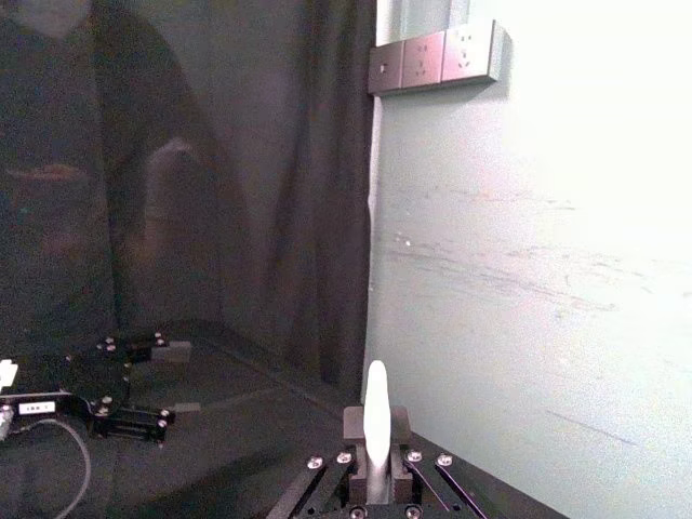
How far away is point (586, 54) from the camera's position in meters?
0.617

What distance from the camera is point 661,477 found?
0.589 meters

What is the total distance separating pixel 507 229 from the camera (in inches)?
28.33

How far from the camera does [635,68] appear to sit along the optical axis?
0.578 metres

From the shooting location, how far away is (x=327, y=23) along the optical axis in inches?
32.64

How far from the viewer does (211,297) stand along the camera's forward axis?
87.0cm

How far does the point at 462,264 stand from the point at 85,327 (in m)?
0.690

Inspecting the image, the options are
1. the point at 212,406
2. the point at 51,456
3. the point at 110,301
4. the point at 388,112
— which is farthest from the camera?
the point at 388,112

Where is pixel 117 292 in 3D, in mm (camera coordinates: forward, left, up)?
(779, 420, -59)

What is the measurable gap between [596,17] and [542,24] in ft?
0.251

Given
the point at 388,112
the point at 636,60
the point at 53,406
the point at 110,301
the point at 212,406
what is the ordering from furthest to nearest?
the point at 388,112, the point at 110,301, the point at 636,60, the point at 212,406, the point at 53,406

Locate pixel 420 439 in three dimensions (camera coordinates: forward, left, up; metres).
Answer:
(0.480, -0.084, -0.203)

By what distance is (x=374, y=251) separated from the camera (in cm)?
93.5

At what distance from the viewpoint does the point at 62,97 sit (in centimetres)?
66.8

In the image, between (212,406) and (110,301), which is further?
(110,301)

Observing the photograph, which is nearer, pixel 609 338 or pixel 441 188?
pixel 609 338

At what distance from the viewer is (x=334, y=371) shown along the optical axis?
94.3 cm

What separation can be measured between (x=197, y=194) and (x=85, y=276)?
24.2 centimetres

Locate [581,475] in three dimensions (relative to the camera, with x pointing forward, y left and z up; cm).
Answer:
(66.1, -36.9, -33.7)

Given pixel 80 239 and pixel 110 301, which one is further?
pixel 110 301

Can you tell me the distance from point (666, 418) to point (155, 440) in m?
0.645

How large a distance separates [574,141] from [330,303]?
1.800 ft

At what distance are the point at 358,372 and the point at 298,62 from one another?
657 millimetres
